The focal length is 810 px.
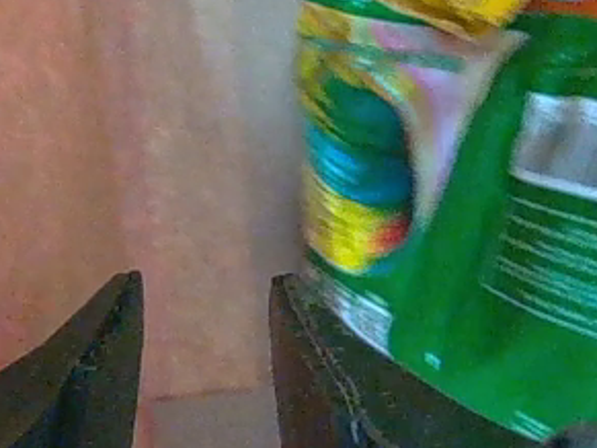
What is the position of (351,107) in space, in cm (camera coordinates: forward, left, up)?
(23.5, -1.5, 3.4)

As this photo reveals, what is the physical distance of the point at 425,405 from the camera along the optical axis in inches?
3.45

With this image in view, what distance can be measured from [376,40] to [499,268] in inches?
2.89

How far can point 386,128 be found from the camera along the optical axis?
0.230 metres

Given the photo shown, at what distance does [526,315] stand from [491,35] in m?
0.071

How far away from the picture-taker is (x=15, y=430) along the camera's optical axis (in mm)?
76

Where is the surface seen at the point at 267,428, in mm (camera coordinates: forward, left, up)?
(332, 13, -83)

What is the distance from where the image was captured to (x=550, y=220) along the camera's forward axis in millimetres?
185

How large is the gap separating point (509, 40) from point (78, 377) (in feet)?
0.489

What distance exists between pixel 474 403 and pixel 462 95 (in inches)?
3.02

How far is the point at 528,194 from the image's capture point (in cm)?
19.1

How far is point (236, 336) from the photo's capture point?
0.308 meters

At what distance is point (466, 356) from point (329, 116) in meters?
0.080

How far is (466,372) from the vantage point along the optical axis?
0.206 metres

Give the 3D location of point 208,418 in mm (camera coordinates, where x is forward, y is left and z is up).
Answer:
(327, 37, -78)

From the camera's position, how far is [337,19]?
0.776ft

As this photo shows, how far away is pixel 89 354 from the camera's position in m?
0.101

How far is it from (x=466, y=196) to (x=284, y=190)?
0.087 m
